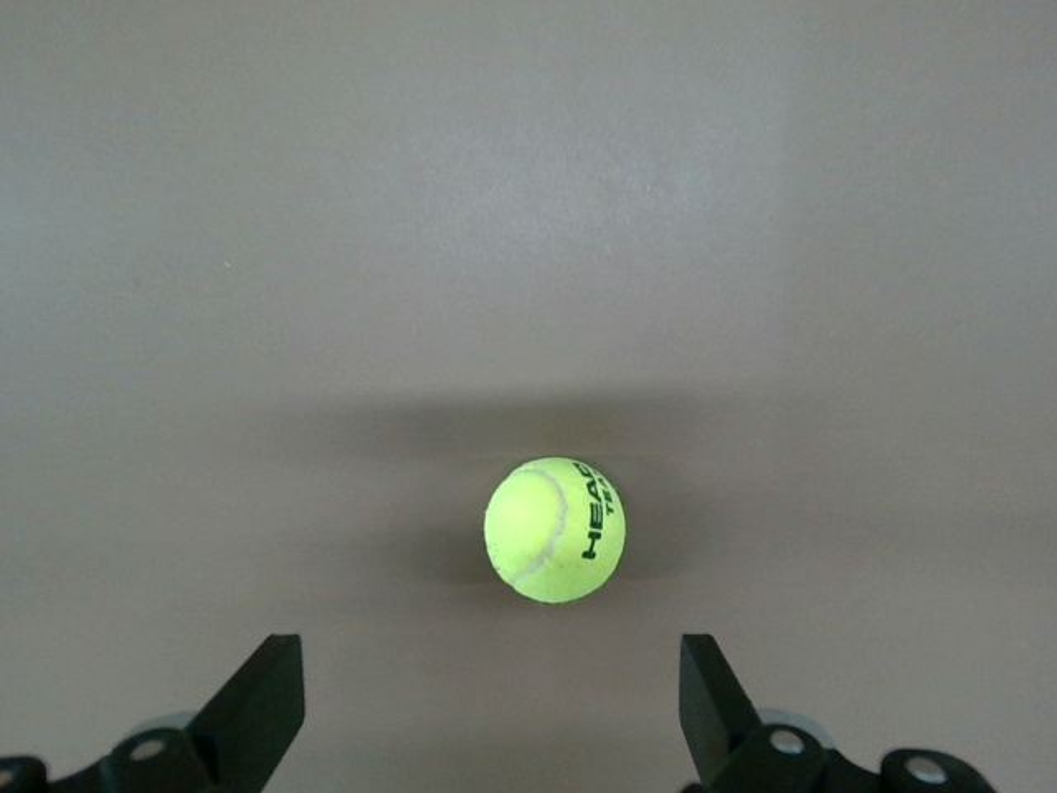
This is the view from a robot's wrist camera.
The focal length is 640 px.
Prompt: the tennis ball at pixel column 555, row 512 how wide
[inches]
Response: 2.5 inches, roughly.

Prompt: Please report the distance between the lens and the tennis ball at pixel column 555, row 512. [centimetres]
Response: It's about 27.7 centimetres away.

